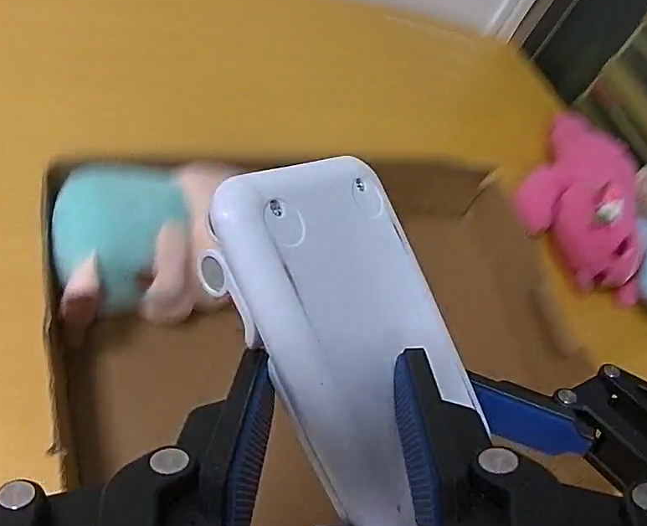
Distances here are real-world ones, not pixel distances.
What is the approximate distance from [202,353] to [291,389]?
10.43 inches

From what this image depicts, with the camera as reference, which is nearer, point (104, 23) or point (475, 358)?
point (475, 358)

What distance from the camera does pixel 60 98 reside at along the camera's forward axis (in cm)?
45.2

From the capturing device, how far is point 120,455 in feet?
0.988

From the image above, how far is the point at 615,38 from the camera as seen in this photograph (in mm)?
814

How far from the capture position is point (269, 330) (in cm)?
11.6

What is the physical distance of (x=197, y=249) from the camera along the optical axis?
0.316m

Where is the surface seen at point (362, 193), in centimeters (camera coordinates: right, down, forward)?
(1.0, -1.8, 13.6)

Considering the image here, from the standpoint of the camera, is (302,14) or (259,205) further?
(302,14)

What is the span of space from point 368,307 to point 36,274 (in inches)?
12.86

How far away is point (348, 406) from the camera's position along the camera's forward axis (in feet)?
0.383

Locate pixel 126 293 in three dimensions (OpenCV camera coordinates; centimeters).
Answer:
(-11.9, 2.0, 29.7)

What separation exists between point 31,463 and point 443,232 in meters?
0.439

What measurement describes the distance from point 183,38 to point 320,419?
0.579 m

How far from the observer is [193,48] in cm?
56.8

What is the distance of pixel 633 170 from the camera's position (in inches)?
24.66

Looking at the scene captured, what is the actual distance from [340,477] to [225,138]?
0.443m

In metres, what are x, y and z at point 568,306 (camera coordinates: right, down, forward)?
(0.291, 0.056, 0.564)

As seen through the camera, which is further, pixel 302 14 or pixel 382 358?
pixel 302 14

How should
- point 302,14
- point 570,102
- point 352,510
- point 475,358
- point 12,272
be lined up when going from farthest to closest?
1. point 570,102
2. point 302,14
3. point 475,358
4. point 12,272
5. point 352,510

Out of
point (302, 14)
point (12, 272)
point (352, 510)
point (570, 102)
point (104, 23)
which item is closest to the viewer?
point (352, 510)

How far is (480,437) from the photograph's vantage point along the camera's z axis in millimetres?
90
